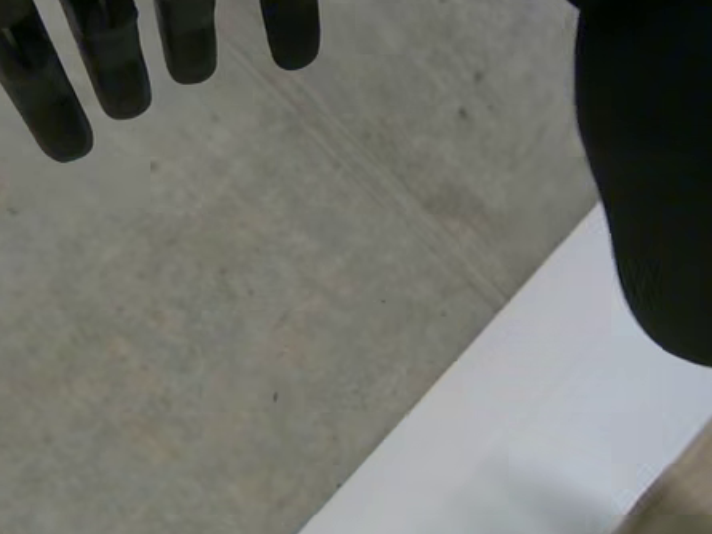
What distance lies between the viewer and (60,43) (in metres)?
0.518

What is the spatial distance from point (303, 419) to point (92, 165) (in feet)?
0.948

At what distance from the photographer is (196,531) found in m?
0.535

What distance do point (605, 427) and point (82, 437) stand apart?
0.412 meters

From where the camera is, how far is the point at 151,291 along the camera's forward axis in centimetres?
53.2

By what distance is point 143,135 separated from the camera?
21.04 inches

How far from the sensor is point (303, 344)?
0.559m

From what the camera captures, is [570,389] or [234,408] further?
[234,408]

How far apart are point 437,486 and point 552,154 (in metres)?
0.344

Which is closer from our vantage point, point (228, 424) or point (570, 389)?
point (570, 389)

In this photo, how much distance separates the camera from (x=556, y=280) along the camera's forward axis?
55.3 centimetres

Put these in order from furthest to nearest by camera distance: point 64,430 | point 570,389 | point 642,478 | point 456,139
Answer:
point 456,139, point 64,430, point 570,389, point 642,478

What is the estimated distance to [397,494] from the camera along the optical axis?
0.463 m

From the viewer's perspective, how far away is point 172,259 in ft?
1.761

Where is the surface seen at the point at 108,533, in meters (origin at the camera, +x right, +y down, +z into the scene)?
(-0.215, 0.231, 0.519)

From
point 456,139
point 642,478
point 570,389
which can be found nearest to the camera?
point 642,478

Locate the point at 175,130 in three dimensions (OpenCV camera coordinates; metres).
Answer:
(-0.158, -0.119, 0.540)

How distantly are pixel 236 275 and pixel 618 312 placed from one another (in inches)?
11.99

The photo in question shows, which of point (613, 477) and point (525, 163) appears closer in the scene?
point (613, 477)

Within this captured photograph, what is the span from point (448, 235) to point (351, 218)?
0.093m

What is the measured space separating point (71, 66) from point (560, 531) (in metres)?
0.501

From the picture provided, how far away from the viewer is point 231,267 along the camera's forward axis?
548 mm

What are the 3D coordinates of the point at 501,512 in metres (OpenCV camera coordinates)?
(0.080, 0.136, 0.348)
